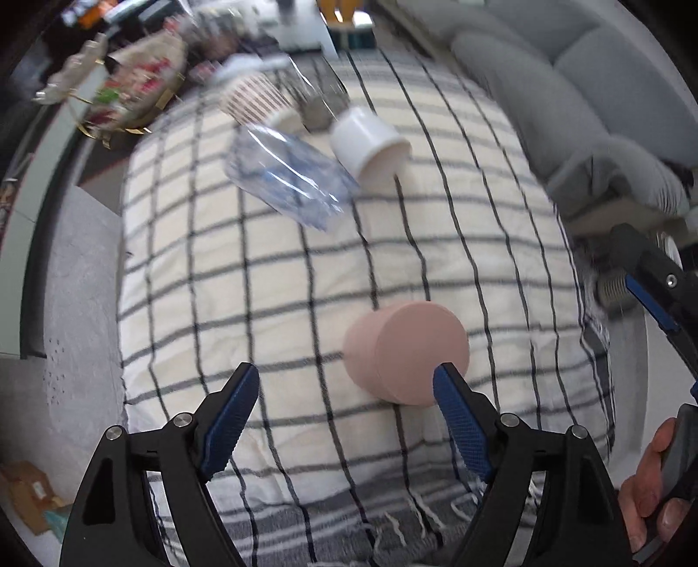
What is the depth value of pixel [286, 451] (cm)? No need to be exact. Pixel [286, 451] sits about 21 cm away.
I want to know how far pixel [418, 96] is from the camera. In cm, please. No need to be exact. About 30 cm from the camera.
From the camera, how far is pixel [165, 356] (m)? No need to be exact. 0.22 m, roughly.
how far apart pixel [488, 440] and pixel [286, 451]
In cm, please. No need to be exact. My estimate is 21 cm.
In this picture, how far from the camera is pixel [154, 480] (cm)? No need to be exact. That's 19 cm.
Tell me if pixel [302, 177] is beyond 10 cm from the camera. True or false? True
